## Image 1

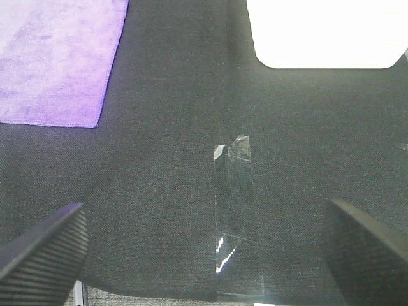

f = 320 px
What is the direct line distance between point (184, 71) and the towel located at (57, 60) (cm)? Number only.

18.7

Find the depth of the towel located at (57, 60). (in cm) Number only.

47.0

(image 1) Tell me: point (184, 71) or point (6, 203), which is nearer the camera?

point (6, 203)

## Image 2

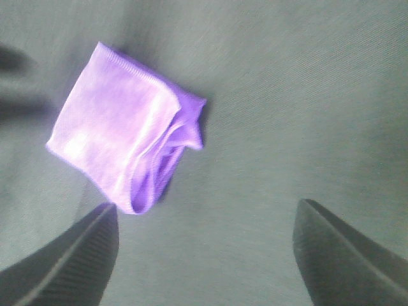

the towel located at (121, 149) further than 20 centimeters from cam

yes

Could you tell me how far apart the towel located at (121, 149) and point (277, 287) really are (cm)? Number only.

23.2

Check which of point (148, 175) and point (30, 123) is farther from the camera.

point (30, 123)

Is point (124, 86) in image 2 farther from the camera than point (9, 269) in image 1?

yes

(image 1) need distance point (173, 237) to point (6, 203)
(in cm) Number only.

18.6

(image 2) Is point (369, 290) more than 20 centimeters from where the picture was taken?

no

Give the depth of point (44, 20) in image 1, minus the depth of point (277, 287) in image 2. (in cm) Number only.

17.1

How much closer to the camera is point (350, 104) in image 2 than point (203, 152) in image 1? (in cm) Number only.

5.5

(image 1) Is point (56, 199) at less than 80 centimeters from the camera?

yes

